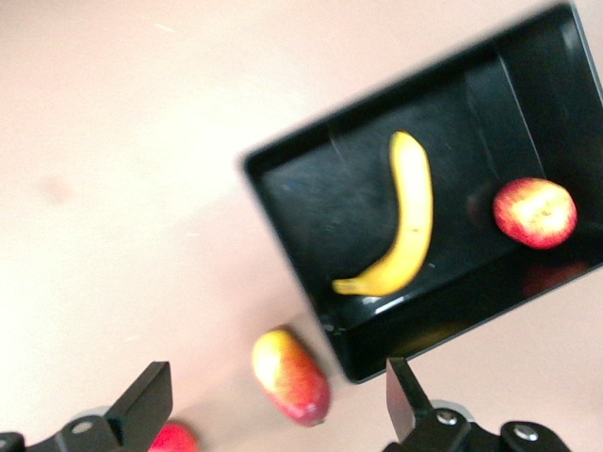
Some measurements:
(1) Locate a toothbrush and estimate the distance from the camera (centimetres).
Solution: This image doesn't seem to have a toothbrush in it.
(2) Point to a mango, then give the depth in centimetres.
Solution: [289, 374], 39.7 centimeters
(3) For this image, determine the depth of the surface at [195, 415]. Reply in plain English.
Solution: Close to 45.3 centimeters.
